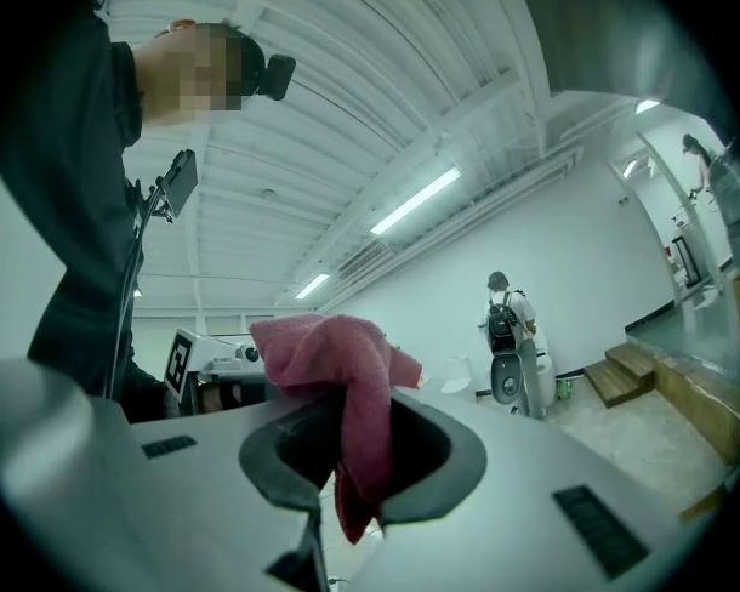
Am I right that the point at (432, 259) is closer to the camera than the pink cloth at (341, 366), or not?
Nope
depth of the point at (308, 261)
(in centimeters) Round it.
295 centimeters
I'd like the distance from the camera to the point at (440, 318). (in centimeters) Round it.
295 centimeters
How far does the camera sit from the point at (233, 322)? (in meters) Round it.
3.84 meters
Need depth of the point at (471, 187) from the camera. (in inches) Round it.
88 inches
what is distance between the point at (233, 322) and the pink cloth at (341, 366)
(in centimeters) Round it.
505 centimeters
